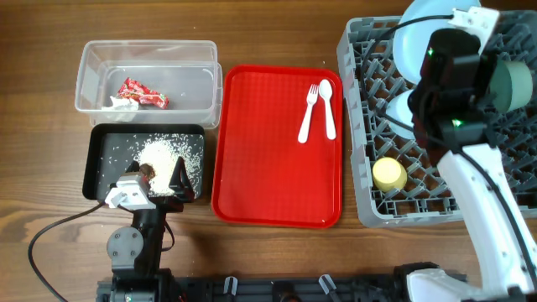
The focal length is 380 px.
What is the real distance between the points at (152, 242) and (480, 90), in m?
0.581
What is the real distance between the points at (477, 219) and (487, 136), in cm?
11.0
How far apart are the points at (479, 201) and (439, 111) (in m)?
0.142
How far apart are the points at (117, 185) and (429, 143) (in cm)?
54.0
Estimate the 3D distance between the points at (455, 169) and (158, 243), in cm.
49.0
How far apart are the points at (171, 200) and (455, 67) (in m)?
0.496
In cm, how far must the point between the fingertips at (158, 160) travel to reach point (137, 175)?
5.5
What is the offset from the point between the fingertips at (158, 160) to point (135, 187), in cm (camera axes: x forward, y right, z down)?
0.4, -4.6, 5.3
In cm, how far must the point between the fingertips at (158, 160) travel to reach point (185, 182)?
7.2
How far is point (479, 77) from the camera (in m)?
0.588
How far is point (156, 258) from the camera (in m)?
0.663
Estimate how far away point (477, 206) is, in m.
0.446
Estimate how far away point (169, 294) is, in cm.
69.8
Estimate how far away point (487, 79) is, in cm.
58.0
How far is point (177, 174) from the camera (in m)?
0.704
